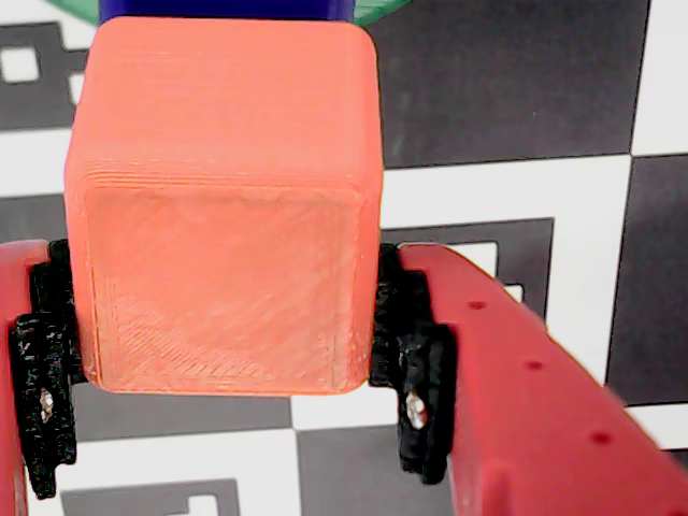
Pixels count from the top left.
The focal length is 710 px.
In terms of depth, which comes first from the camera: pixel <345, 493> or pixel <562, 160>?

pixel <562, 160>

Quick one: depth of pixel <472, 85> (inches)?

5.2

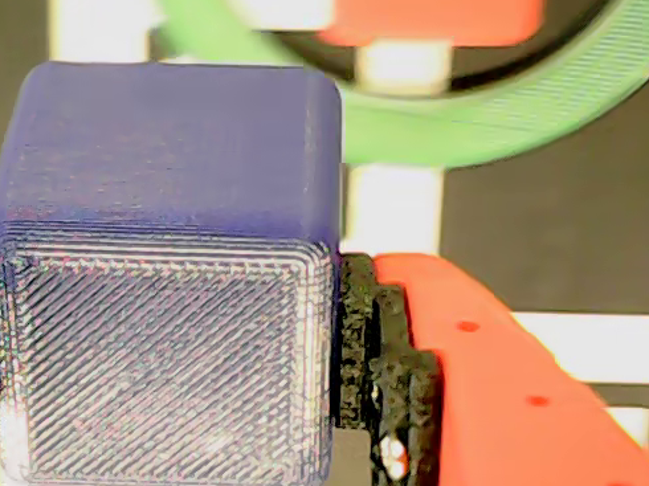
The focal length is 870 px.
Quick one: depth of pixel <390, 204> (inches)?

7.3

